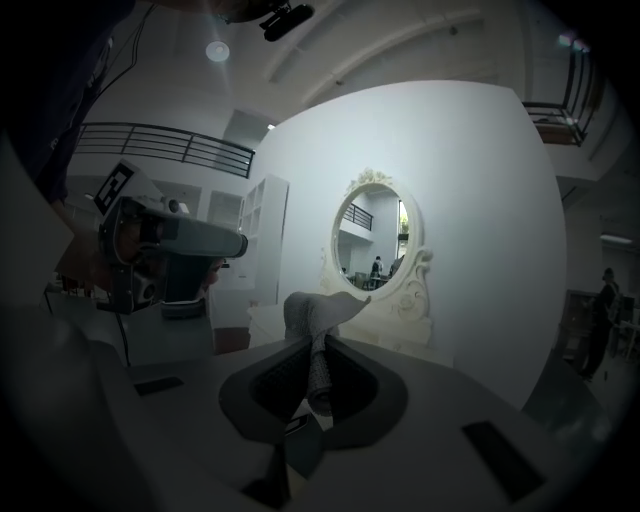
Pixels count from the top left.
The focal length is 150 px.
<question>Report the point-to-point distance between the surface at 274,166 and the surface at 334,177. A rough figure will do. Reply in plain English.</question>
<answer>Looks like 1.4 metres.</answer>
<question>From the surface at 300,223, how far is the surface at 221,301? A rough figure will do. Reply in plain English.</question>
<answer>Estimated: 1.0 metres.</answer>
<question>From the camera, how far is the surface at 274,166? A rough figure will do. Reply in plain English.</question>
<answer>Depth: 1.9 metres.</answer>
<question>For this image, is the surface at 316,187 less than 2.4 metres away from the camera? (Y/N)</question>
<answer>Y</answer>
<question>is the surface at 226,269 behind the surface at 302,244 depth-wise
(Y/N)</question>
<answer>Y</answer>
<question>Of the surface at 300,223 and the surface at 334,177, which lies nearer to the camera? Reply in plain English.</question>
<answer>The surface at 334,177 is closer.</answer>
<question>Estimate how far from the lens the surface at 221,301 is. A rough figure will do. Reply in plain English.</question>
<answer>1.1 metres.</answer>
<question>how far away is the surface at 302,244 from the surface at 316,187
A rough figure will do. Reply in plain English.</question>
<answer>Somewhere around 0.5 metres.</answer>
